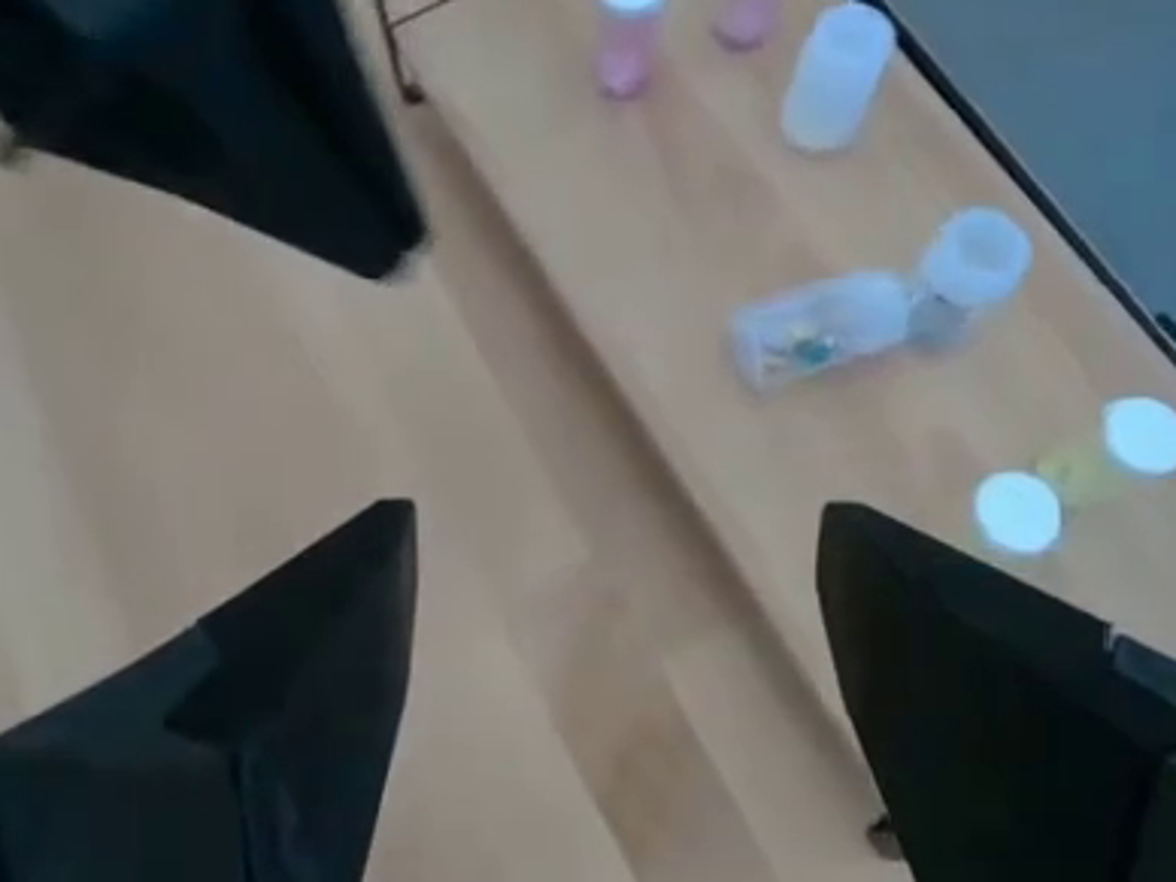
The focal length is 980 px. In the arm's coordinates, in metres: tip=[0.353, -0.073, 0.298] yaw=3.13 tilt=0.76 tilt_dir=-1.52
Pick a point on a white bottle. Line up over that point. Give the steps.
White bottle: pixel (850, 40)
Where the gripper would land: (583, 727)
Offset right in the image ≈ 0.108 m
Offset up in the image ≈ 0.244 m
Image right, in the arm's axes = (cos(yaw), sin(yaw)) = (cos(3.13), sin(3.13)) = (-1.000, 0.012)
Image up, in the arm's axes = (-sin(yaw), cos(yaw)) = (-0.012, -1.000)
Move = offset right × image right + offset up × image up = 0.108 × (-1.000, 0.012) + 0.244 × (-0.012, -1.000) = (-0.111, -0.243) m
Goal = tip + move = (0.353, -0.073) + (-0.111, -0.243) = (0.242, -0.316) m
Length of the move = √((-0.111)² + (-0.243)²) = 0.267 m
Lined up before moving (within 0.02 m)? 0.267 ≥ 0.02, so no
